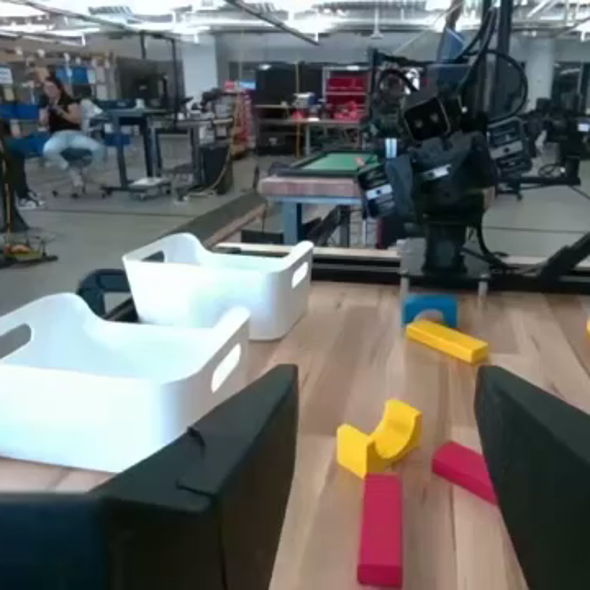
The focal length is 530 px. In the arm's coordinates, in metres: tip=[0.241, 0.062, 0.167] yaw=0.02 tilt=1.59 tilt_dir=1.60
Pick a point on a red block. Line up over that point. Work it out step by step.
Red block: at (382, 489)
Going straight down, the gripper lands: below the picture
Gap right in the picture ≈ 0.010 m
Gap up in the picture ≈ 0.180 m
Picture right, in the arm's axes = (cos(yaw), sin(yaw)) = (cos(0.02), sin(0.02)) = (1.000, 0.020)
Picture up, in the arm's axes = (-sin(yaw), cos(yaw)) = (-0.020, 1.000)
Move = gap right × picture right + gap up × picture up = 0.010 × (1.000, 0.020) + 0.180 × (-0.020, 1.000) = (0.006, 0.180) m
New position = tip + move = (0.241, 0.062) + (0.006, 0.180) = (0.247, 0.242) m
Length of the move = √(0.006² + 0.180²) = 0.180 m
Lined up before moving (within 0.02 m)? 0.180 ≥ 0.02, so no
